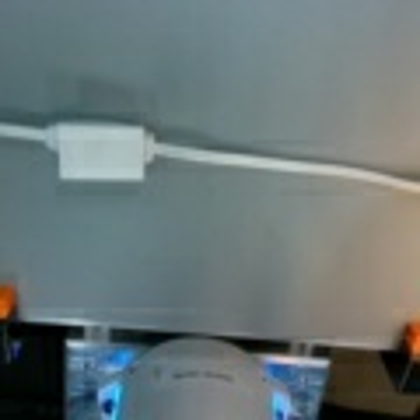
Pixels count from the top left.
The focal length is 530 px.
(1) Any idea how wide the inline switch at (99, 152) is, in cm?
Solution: 3.0 cm
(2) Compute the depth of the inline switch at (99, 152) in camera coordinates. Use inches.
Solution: 11.1 in
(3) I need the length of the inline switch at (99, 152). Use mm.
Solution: 50 mm
